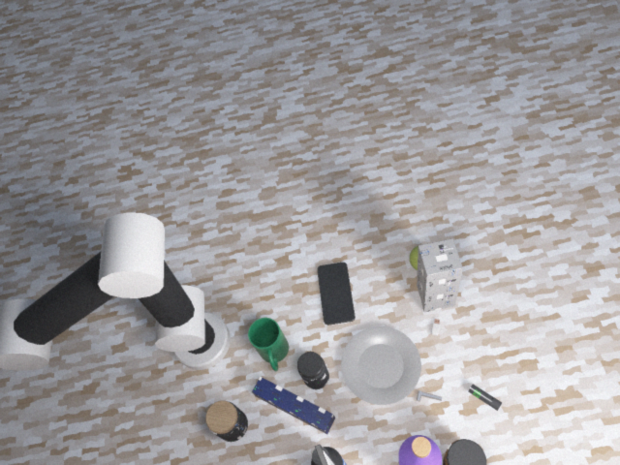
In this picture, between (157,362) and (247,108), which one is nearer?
(157,362)

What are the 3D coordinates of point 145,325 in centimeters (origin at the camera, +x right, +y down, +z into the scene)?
(-41.5, 23.4, 141.9)

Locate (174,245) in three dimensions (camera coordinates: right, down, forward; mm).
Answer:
(-367, 36, 1524)

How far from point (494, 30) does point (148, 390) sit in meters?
1.45

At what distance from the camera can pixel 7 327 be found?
1089 mm

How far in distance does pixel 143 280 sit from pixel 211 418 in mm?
399

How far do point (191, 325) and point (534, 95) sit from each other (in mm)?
1141

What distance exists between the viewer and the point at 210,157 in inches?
65.31

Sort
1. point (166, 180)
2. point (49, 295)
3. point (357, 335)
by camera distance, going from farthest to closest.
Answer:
point (166, 180) → point (357, 335) → point (49, 295)

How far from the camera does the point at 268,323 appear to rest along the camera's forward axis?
1286 mm

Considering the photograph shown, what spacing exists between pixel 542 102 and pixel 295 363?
3.277ft

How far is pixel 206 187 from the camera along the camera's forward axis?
1.61 m

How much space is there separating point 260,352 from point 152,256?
0.42 meters

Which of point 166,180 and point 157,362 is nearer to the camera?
point 157,362

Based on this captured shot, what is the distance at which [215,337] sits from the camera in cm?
133.6

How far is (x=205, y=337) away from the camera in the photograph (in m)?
1.28

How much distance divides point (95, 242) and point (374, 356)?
0.84 metres

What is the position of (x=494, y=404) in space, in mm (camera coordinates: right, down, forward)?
(390, 363, 1184)

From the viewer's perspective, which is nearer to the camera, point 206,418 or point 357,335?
point 206,418

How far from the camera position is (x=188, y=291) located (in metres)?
1.22

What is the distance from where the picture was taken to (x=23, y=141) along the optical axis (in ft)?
5.92

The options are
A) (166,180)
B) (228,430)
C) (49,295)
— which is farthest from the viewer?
(166,180)

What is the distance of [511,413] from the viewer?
119.0cm
